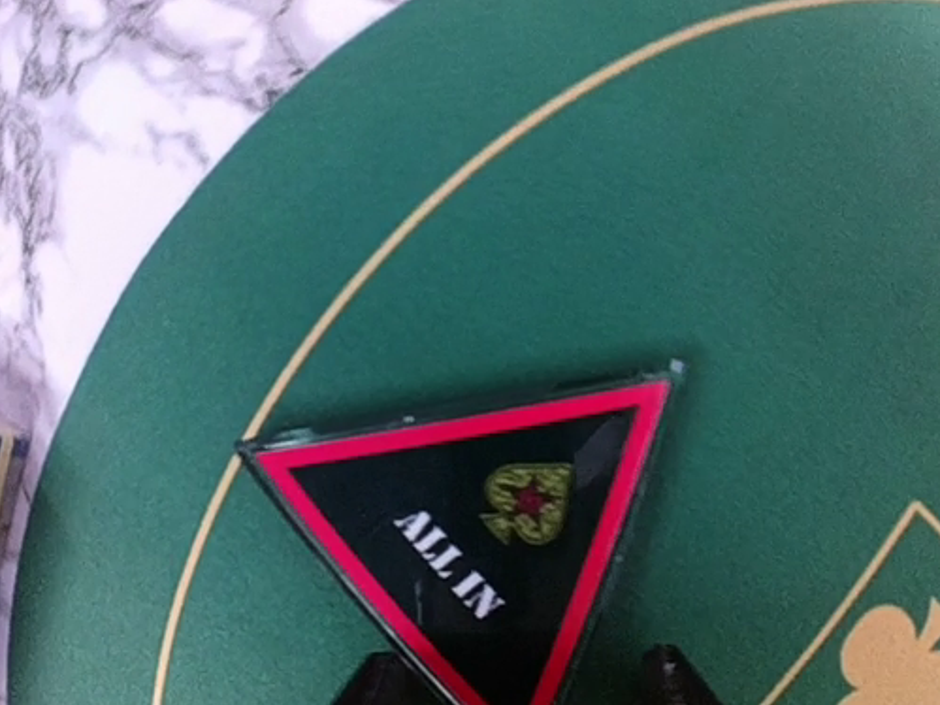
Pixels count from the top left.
Decreasing the gripper's distance from the marble at [110, 42] requires a lateral move to the left.
To place the black triangular marker at [475, 526] at the marble at [110, 42], the robot would have to move it horizontally to the left in the image.
The vertical direction in the picture that takes the black triangular marker at [475, 526] to the marble at [110, 42] is up.
